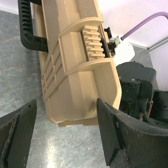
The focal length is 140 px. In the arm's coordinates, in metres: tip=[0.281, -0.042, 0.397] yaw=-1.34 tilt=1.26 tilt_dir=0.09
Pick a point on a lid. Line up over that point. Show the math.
Lid: pixel (76, 70)
Spot straight below the gripper: (24, 126)
Error right in the image ≈ 0.009 m
Error up in the image ≈ 0.036 m
Image right, in the arm's axes = (cos(yaw), sin(yaw)) = (cos(-1.34), sin(-1.34)) = (0.229, -0.973)
Image up, in the arm's axes = (-sin(yaw), cos(yaw)) = (0.973, 0.229)
Move = error right × image right + error up × image up = 0.009 × (0.229, -0.973) + 0.036 × (0.973, 0.229) = (0.037, -0.001) m
Goal = tip + move = (0.281, -0.042) + (0.037, -0.001) = (0.318, -0.043) m
Distance to move = √(0.037² + (-0.001)²) = 0.037 m
Lined up before the move (within 0.02 m)? 0.037 ≥ 0.02, so no
